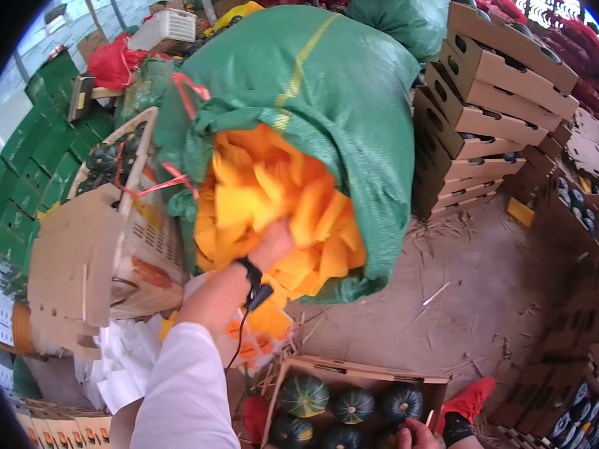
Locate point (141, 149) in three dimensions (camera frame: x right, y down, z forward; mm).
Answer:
(-433, -206, 495)

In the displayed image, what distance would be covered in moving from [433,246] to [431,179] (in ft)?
0.672

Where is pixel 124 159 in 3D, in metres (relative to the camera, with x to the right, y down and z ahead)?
(-0.536, -0.201, 0.530)

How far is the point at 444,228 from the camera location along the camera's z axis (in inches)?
24.15

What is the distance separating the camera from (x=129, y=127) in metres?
0.645

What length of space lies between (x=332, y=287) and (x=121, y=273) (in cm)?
49.0

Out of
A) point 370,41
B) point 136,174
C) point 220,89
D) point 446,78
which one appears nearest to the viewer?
point 220,89

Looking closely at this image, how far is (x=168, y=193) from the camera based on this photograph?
1.999 feet

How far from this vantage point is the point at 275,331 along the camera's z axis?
0.568 m

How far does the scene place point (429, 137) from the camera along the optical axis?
0.481 m

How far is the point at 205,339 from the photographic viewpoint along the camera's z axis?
9.52 inches

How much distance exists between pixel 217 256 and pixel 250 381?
1.176ft

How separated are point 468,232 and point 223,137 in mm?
757

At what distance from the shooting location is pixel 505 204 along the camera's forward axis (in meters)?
0.612

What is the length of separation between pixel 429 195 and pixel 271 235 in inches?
17.10

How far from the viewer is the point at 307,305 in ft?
1.923

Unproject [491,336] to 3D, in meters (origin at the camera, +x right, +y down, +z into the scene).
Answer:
(0.555, 0.324, 0.432)

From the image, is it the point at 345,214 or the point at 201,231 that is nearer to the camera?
the point at 345,214

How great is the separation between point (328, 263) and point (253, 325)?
275 mm

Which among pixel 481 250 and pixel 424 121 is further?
pixel 481 250

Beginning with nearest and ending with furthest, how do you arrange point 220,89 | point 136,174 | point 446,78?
point 220,89 < point 446,78 < point 136,174

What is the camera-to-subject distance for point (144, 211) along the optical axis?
1.606 feet

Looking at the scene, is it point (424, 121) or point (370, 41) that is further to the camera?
point (370, 41)
